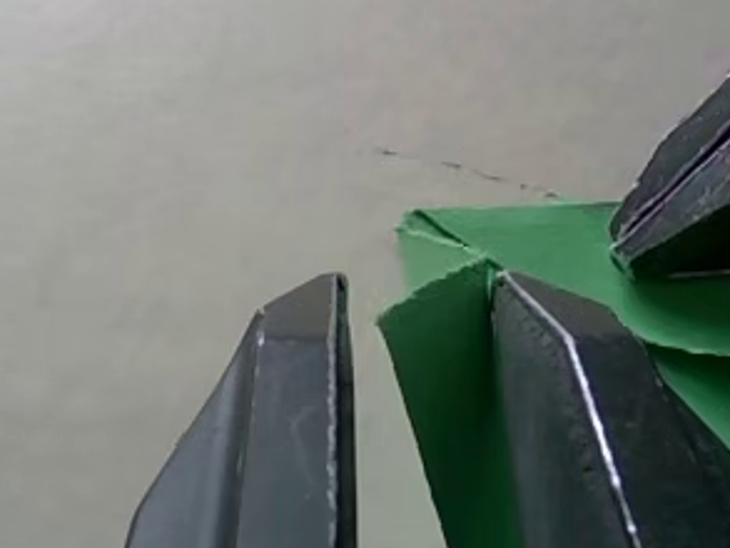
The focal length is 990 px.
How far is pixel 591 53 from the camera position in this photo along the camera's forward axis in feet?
0.583

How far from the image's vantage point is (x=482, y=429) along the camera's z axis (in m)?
0.102

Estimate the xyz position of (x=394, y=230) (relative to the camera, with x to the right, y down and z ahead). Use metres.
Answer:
(0.005, -0.007, 0.154)

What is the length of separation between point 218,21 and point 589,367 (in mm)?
124

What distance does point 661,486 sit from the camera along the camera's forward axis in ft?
0.218

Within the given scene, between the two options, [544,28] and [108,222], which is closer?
[108,222]

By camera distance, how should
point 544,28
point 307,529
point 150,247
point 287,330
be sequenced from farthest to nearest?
point 544,28 → point 150,247 → point 287,330 → point 307,529

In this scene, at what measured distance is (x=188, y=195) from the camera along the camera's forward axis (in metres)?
0.155

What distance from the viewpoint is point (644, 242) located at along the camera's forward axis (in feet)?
0.465

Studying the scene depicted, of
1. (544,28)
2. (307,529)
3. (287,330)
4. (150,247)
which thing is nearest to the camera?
(307,529)

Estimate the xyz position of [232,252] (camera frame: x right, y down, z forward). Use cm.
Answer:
(-2.0, -0.3, 14.9)

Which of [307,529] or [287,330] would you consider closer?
[307,529]

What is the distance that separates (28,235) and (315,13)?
2.67 inches

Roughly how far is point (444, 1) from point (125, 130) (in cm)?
6.5

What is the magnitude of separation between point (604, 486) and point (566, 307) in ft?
0.078

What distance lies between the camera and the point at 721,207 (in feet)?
0.436

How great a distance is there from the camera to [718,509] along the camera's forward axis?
66 mm

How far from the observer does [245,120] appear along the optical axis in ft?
0.543

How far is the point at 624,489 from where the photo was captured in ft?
0.216

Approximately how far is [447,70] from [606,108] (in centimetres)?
2.8

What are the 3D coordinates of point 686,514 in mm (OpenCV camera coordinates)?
(21, 16, 65)

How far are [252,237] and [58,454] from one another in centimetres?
4.3

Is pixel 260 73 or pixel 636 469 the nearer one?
pixel 636 469
